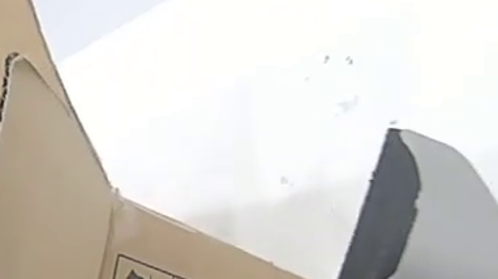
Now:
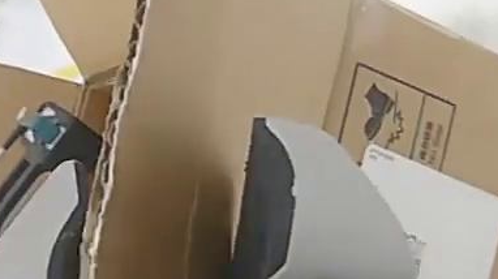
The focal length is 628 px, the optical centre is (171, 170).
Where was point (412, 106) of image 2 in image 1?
out of view
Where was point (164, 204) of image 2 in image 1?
out of view
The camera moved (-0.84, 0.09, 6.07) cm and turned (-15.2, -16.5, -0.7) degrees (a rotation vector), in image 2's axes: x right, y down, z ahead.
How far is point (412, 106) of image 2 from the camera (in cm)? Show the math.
Same point in image 1: out of view, so can't triangulate
Depth ≈ 20.4 cm
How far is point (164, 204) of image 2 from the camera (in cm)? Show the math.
Same point in image 1: out of view, so can't triangulate
Depth ≈ 11.6 cm
